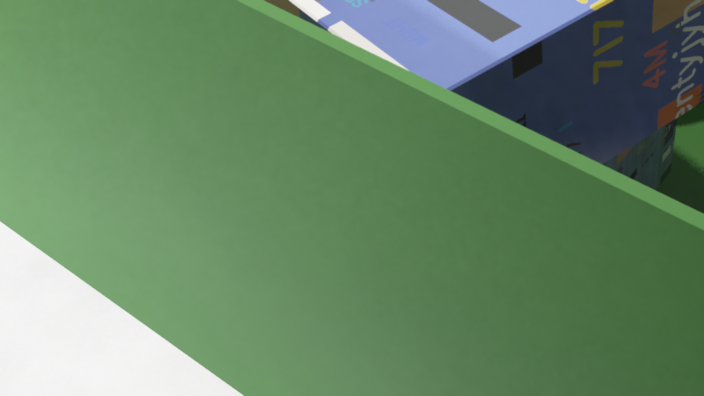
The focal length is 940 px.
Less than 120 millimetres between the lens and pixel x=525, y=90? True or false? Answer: false
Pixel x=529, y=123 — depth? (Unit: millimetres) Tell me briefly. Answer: Depth: 305 millimetres.
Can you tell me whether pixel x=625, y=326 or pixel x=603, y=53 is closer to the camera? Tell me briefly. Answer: Pixel x=625, y=326.
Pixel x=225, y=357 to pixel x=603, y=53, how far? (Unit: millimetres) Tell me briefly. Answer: Somewhere around 213 millimetres.
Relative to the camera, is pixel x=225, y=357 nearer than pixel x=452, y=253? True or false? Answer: false
